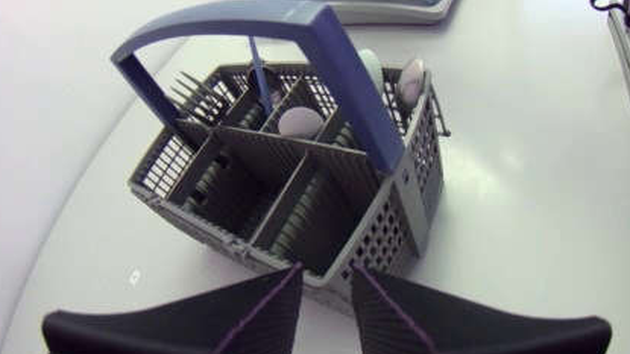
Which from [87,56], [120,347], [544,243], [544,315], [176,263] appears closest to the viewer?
[120,347]

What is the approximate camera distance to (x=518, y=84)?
1.031 feet

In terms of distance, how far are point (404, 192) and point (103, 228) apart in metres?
0.478

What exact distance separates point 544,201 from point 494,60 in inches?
7.59

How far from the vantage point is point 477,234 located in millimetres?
249

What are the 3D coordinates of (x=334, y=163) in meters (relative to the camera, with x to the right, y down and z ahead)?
(0.012, -0.008, 0.207)

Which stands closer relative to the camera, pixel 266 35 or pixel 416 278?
pixel 266 35

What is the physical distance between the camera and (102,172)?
1.870ft

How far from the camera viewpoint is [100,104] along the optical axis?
2.114 ft

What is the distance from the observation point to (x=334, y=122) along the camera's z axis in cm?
22.9

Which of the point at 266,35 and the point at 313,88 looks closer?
the point at 266,35

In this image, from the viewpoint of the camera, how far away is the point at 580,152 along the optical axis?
244 millimetres

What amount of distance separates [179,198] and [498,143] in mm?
283

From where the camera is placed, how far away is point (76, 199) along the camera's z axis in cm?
56.7

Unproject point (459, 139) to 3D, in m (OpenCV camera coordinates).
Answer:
(0.137, -0.037, 0.307)

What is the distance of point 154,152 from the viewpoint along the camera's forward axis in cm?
28.9

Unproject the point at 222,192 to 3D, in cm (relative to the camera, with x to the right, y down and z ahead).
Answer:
(-8.0, 1.3, 29.0)

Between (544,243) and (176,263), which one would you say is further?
(176,263)

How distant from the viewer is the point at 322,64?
0.416ft

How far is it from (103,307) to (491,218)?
45.8cm

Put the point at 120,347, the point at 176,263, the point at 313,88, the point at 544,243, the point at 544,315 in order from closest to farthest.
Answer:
the point at 120,347 → the point at 544,315 → the point at 544,243 → the point at 313,88 → the point at 176,263

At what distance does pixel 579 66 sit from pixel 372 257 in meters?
0.335

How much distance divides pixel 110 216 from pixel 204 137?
0.309m
